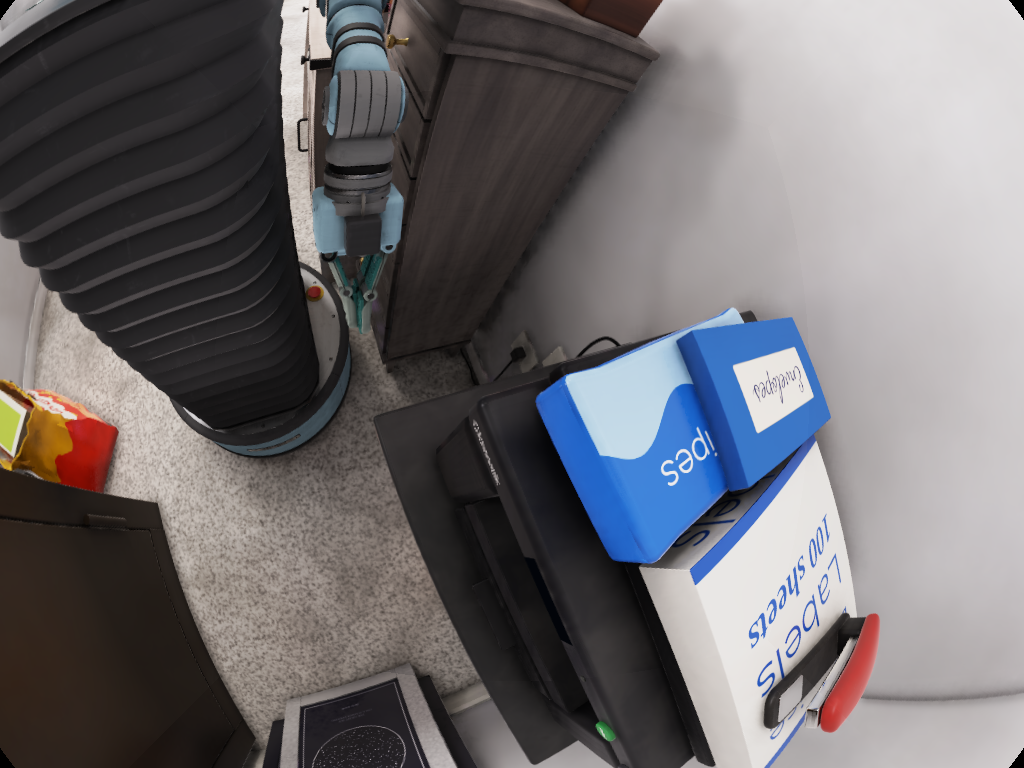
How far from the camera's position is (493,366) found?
1.07m

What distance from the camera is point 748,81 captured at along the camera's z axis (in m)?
0.27

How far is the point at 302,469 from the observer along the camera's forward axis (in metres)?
0.90

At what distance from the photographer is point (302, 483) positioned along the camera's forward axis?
0.89 m

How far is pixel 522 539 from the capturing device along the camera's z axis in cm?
23.2

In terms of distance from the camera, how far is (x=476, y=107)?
1.145 feet

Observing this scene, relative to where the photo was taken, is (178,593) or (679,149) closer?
(679,149)

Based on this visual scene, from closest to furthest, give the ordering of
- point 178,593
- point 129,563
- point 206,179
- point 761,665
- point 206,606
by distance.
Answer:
1. point 761,665
2. point 206,179
3. point 129,563
4. point 178,593
5. point 206,606

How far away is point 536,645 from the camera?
0.28m

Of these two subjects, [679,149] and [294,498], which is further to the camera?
[294,498]

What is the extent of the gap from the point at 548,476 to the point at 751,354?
0.537 ft

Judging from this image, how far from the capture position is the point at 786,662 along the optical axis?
168 millimetres

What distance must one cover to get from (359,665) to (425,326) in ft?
3.01

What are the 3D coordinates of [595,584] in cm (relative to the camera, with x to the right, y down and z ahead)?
(5.4, 13.1, 21.9)

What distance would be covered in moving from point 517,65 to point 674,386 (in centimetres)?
36.8

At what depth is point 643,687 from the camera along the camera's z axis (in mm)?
201

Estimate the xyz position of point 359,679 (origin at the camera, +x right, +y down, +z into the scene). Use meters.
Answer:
(-0.410, 0.795, 0.743)

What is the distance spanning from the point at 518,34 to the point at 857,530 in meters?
0.67

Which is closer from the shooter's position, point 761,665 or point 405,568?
point 761,665

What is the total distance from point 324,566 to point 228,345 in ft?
2.25

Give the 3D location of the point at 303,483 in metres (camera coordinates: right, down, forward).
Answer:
(-0.560, 0.267, 0.887)

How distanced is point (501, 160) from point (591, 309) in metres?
0.30

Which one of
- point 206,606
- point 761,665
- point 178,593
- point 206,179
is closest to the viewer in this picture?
point 761,665
